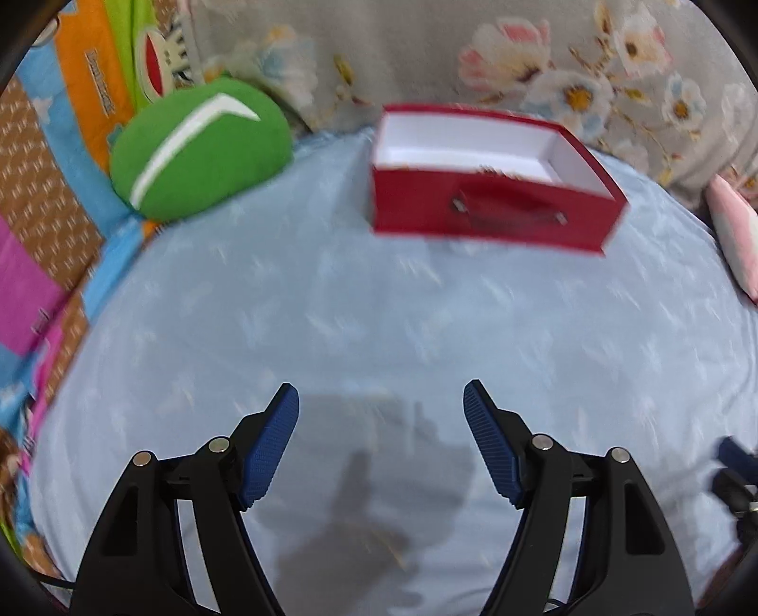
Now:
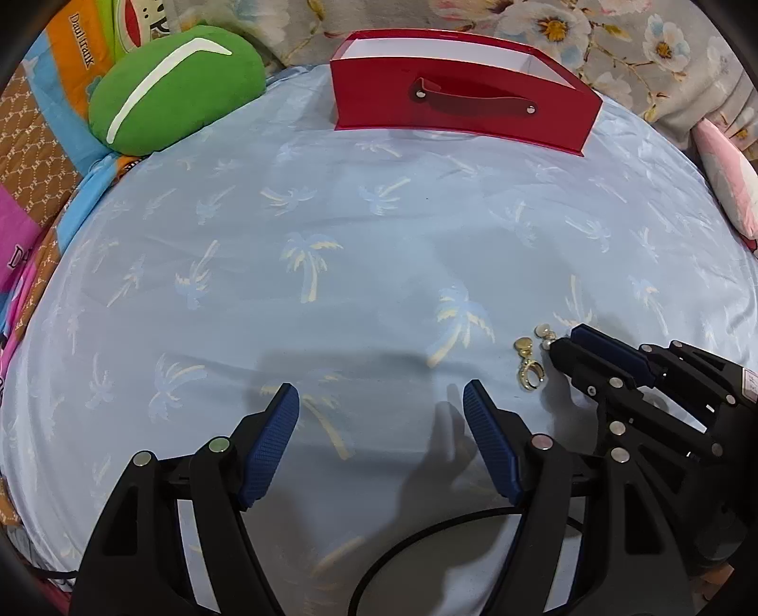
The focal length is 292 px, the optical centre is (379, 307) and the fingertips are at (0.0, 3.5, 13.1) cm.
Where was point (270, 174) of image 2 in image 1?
[314, 290]
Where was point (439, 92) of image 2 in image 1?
[478, 208]
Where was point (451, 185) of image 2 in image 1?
[486, 319]
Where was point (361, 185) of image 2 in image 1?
[406, 319]
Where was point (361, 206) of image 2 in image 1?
[406, 347]
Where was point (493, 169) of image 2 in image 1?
[523, 291]
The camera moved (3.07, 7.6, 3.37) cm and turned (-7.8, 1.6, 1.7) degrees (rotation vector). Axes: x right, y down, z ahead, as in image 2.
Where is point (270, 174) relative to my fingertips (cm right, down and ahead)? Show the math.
In image 1: (314, 290)
Lens distortion: too large to triangulate
Estimated depth: about 24.6 cm
Right of the camera: about -10.4 cm
Down from the camera: about -12.8 cm
Offset = (right, down, depth) - fingertips = (-10.4, -12.8, 24.6) - (0.0, 3.5, 13.1) = (-10.4, -16.3, 11.5) cm
Would the fingertips close on that exact spot? no
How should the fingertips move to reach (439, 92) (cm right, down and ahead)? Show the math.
In image 1: (478, 208)
Lens distortion: too large to triangulate
Estimated depth: about 22.1 cm
Right of the camera: about 5.8 cm
Down from the camera: about -20.7 cm
Offset = (right, down, depth) - fingertips = (5.8, -20.7, 22.1) - (0.0, 3.5, 13.1) = (5.8, -24.2, 9.0) cm
Would the fingertips close on that exact spot? no
